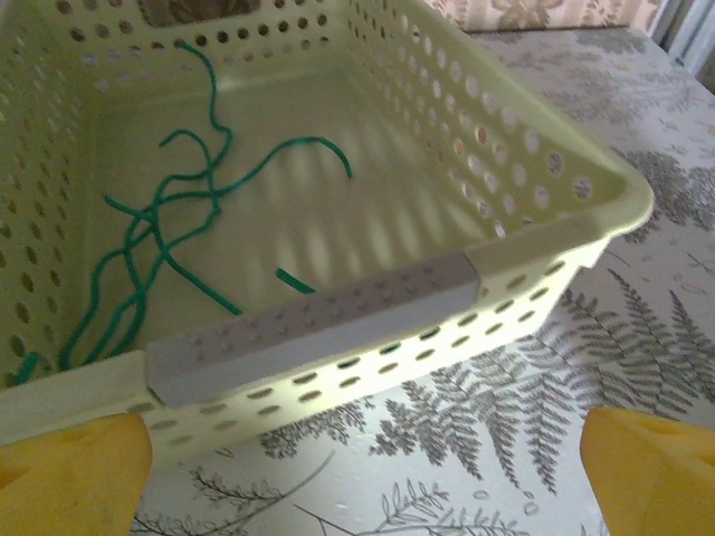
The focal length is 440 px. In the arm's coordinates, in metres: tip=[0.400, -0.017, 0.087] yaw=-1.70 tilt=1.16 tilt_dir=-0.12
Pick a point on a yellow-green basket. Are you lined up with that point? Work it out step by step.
Yellow-green basket: at (313, 322)
Where the gripper would land if it went straight down: (370, 514)
Gap right in the image ≈ -0.012 m
Gap up in the image ≈ 0.022 m
Image right, in the arm's axes = (cos(yaw), sin(yaw)) = (cos(-1.70), sin(-1.70)) = (-0.129, -0.992)
Image up, in the arm's axes = (-sin(yaw), cos(yaw)) = (0.992, -0.129)
Move = gap right * image right + gap up * image up = -0.012 * (-0.129, -0.992) + 0.022 * (0.992, -0.129) = (0.023, 0.009) m
Goal = tip + move = (0.400, -0.017) + (0.023, 0.009) = (0.423, -0.008) m
Distance to move = sqrt(0.023^2 + 0.009^2) = 0.025 m
Lined up (within 0.02 m)? 0.025 >= 0.02, so no
